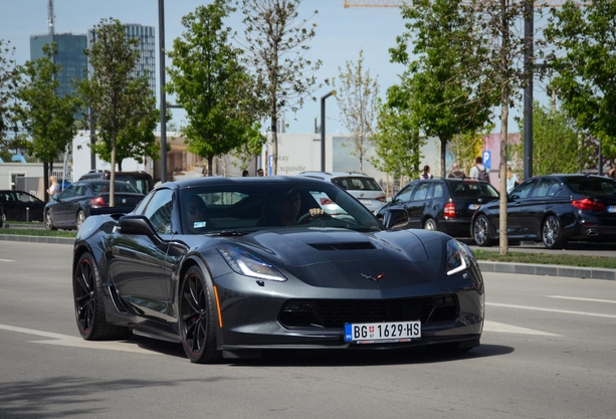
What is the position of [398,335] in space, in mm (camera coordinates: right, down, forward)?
(565, 785, 7024)

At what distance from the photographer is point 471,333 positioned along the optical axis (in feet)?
24.4

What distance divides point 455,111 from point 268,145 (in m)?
33.5

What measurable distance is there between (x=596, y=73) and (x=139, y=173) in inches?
727

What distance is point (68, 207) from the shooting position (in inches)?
1289

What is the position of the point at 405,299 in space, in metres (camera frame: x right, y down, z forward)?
(0.61, 0.56, 7.02)

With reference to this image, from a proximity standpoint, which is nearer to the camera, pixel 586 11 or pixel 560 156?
pixel 586 11

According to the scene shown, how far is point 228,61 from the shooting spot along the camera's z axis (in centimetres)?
4080

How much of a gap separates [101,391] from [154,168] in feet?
211

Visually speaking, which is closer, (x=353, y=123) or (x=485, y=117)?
(x=485, y=117)

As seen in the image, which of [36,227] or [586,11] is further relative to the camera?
[36,227]

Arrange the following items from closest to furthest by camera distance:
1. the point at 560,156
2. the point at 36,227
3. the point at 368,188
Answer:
1. the point at 368,188
2. the point at 36,227
3. the point at 560,156

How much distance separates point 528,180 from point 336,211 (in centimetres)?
1586

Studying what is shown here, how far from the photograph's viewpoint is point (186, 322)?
757 cm

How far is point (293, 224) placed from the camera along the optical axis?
320 inches

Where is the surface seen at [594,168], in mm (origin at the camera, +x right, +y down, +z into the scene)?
(20140, -2897, 79069)

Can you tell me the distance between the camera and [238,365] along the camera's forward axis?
24.3ft

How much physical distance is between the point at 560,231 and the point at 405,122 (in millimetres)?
17192

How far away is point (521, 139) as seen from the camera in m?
77.3

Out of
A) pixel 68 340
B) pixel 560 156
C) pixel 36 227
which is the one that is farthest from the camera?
pixel 560 156

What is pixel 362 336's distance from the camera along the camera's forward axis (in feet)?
22.9

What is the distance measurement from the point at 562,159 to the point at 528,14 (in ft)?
179

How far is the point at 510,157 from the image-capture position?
259ft
